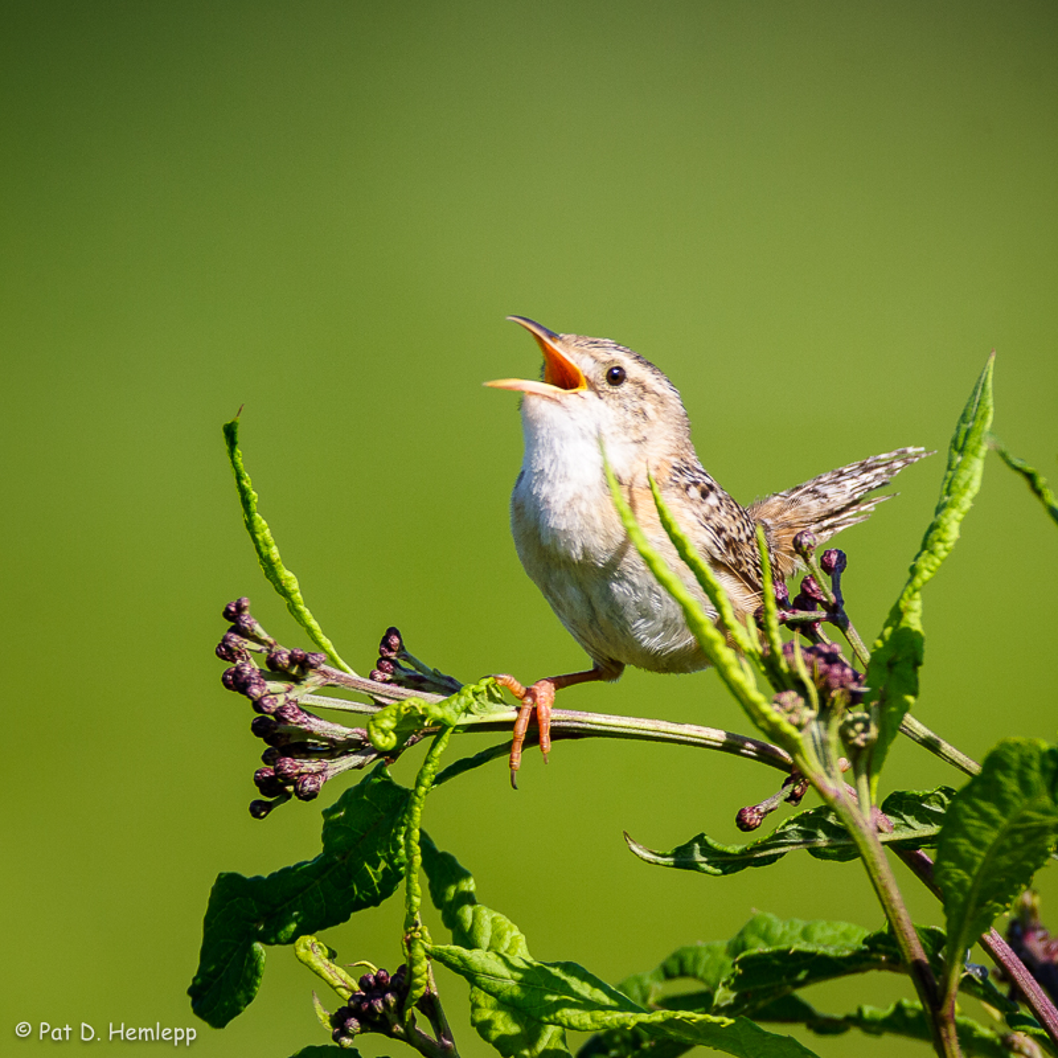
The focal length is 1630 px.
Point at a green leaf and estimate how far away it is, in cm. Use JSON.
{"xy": [926, 564], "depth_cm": 32.9}
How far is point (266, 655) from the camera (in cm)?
39.4
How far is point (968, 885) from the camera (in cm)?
32.4
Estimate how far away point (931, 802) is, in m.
0.364
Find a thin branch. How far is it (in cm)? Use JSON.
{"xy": [598, 729], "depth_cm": 36.4}
